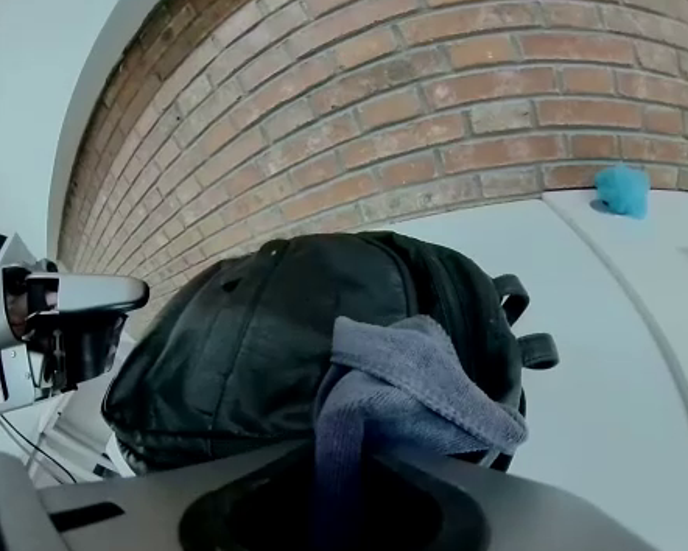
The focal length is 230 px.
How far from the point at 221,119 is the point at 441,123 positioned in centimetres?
45.6

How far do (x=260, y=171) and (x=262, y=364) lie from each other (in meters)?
0.51

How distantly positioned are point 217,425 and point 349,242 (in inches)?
7.75

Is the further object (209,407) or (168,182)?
(168,182)

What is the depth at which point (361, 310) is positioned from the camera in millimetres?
179

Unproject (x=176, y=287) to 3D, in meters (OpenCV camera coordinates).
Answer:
(-0.732, 0.025, 0.901)

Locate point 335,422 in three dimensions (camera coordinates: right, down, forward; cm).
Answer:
(-0.3, 5.9, 8.3)

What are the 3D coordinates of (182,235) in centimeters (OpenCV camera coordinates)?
(-54.0, -15.4, 71.2)

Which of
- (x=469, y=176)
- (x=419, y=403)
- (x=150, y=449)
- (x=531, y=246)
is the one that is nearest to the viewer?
(x=419, y=403)

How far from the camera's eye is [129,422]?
4.85 inches

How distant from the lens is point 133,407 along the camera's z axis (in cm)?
13.3

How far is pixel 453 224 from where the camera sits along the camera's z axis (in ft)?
1.40

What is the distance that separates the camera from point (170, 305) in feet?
0.79

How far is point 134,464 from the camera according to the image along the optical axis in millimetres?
107

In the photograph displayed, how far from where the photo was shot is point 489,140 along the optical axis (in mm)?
375

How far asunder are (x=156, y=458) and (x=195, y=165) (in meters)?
0.66

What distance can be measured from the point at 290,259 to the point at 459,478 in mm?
219

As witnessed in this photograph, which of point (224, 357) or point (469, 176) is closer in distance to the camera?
point (224, 357)

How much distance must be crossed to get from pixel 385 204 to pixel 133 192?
0.83 metres

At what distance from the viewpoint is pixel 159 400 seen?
0.437 ft

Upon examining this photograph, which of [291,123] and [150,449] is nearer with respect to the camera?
[150,449]

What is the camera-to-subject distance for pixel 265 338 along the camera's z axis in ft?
0.52

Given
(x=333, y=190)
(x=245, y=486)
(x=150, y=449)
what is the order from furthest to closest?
(x=333, y=190) → (x=150, y=449) → (x=245, y=486)
